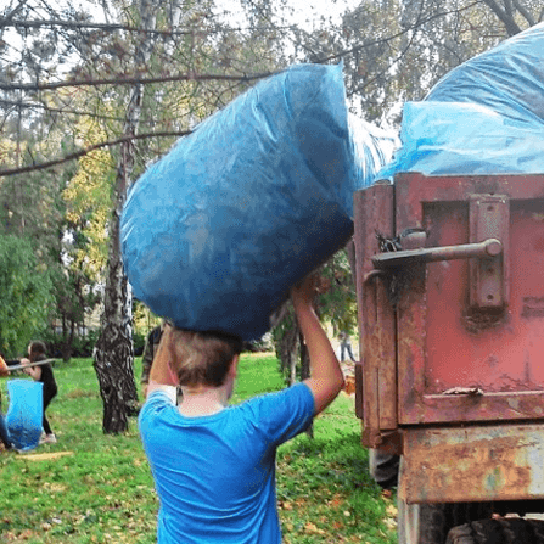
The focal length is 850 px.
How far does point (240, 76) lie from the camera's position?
6.84m

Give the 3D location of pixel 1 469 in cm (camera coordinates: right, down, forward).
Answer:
(-328, 239, 1027)

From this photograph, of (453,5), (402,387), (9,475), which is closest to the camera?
(402,387)

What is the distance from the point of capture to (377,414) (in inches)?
80.6

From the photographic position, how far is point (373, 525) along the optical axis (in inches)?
271

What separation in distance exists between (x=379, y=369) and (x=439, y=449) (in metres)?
0.24

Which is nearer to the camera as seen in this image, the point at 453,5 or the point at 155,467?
the point at 155,467

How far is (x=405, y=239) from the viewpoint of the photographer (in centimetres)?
203

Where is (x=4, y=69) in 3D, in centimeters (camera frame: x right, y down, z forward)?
(-230, -174, 738)

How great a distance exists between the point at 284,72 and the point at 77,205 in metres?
28.9

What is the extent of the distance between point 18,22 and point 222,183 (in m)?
4.96

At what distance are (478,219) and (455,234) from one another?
77mm

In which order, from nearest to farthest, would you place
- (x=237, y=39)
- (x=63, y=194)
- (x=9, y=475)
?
(x=237, y=39) → (x=9, y=475) → (x=63, y=194)

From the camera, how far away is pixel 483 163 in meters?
2.19

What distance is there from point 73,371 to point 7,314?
9.08 ft

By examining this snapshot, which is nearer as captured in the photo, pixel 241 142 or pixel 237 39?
pixel 241 142

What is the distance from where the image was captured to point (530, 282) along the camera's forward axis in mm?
2082

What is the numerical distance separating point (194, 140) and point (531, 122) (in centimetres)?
105

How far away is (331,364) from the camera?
2.57m

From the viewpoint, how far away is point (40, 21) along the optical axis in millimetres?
6879

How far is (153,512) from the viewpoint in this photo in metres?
7.79

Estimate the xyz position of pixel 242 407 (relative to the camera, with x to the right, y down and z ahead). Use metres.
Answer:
(-0.08, 0.39, 2.42)
